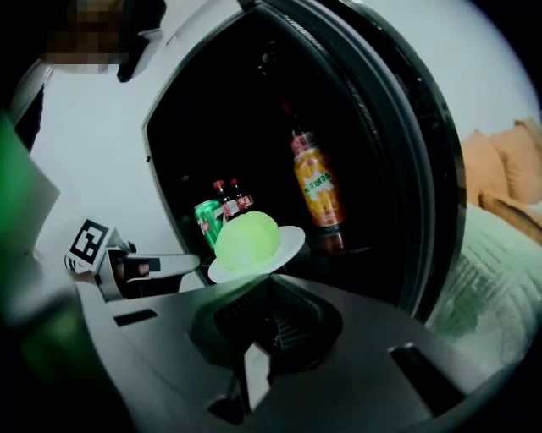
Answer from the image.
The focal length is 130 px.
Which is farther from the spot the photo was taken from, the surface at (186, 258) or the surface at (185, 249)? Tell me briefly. Farther: the surface at (185, 249)
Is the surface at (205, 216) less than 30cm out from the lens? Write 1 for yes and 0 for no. 1
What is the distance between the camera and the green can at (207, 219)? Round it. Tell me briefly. Estimated at 25cm.
